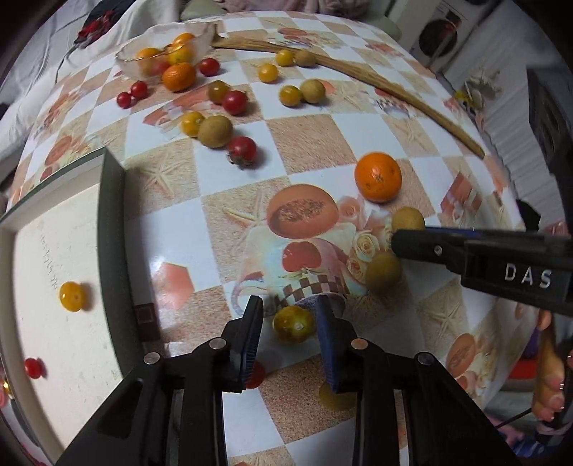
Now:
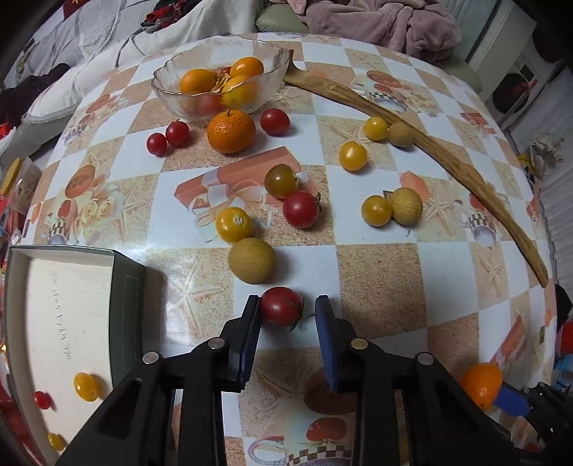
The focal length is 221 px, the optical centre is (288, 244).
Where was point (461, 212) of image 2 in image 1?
[367, 98]
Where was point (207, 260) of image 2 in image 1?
[173, 148]
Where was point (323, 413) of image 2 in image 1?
[290, 237]
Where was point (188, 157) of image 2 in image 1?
[149, 101]
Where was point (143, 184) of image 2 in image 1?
[116, 125]
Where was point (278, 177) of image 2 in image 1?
[216, 88]
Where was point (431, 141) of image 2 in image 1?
[331, 60]
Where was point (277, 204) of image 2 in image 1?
[218, 107]
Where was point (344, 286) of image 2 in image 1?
[277, 140]
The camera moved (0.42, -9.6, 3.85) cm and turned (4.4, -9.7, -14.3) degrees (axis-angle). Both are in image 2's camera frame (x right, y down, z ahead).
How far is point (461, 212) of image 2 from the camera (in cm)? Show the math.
Same point in image 1: (367, 98)
Lens distortion: too large to triangulate
Depth by eye ≈ 16.1 cm
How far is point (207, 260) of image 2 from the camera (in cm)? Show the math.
Same point in image 1: (173, 148)
Lens distortion: too large to triangulate
Depth by eye ≈ 13.4 cm
